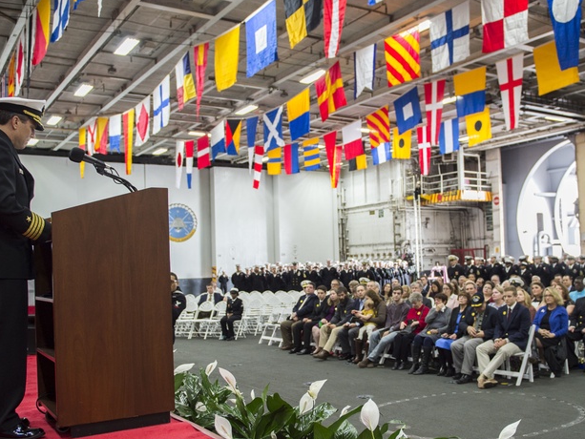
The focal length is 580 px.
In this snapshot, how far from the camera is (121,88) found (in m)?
16.9

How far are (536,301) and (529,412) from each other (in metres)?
4.30

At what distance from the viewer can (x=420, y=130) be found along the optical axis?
15.1 meters

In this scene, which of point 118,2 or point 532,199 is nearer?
point 118,2

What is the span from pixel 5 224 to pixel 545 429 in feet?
14.1

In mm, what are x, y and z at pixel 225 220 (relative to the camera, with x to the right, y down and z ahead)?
(-2920, 87, 26182)

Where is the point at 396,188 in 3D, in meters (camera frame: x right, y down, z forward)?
(4.71, -1.39, 26.21)

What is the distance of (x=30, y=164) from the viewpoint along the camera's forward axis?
901 inches

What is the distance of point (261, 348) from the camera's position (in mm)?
11224

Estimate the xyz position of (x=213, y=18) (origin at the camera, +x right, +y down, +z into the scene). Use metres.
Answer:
(-1.51, -3.87, 11.68)

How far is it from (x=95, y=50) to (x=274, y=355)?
779 centimetres

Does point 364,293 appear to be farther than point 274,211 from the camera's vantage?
No

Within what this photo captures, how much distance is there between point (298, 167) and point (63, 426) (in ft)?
45.3

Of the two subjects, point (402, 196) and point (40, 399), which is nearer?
point (40, 399)

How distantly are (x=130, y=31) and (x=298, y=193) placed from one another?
1607 cm

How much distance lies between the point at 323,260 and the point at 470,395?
2189 centimetres

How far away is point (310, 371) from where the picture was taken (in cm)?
841

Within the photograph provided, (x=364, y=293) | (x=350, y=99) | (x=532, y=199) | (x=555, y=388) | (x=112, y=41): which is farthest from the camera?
(x=532, y=199)

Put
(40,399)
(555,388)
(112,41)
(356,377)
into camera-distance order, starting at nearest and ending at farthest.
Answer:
(40,399) < (555,388) < (356,377) < (112,41)

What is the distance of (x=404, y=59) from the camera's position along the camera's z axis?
9.89m

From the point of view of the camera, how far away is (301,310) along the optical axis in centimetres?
1112

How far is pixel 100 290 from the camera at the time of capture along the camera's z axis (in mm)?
2677

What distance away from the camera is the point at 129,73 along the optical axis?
51.3ft
